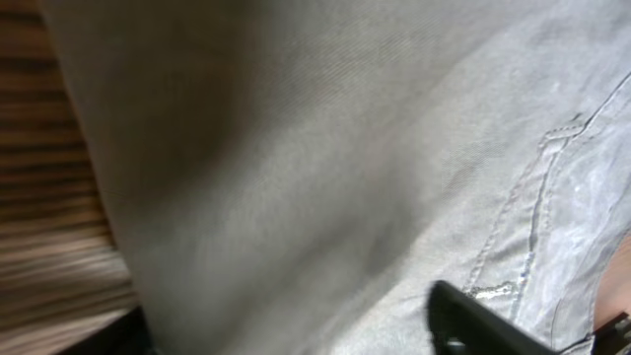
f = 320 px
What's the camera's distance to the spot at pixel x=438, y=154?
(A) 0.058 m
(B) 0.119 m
B

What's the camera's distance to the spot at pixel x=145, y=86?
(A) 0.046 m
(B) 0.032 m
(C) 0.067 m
C

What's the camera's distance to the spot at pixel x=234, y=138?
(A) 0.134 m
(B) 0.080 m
B

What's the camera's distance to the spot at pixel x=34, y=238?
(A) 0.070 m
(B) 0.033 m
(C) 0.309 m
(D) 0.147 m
A

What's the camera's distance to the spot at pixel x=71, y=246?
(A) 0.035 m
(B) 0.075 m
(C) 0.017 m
B

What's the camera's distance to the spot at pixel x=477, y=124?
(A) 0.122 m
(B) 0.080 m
A

